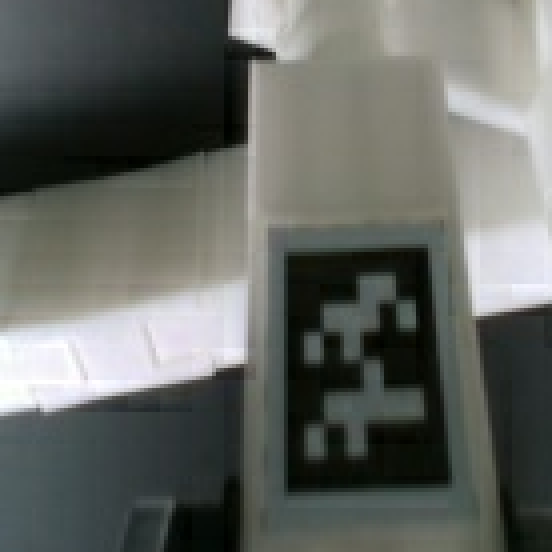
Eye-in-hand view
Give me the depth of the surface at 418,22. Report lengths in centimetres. 14.6 cm
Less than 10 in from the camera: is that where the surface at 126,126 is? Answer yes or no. yes
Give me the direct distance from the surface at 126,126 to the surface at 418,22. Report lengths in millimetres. 86 mm
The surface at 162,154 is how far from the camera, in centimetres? 18.8 cm
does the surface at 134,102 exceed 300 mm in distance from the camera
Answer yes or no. no
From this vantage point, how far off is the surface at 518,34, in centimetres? 15.2 cm
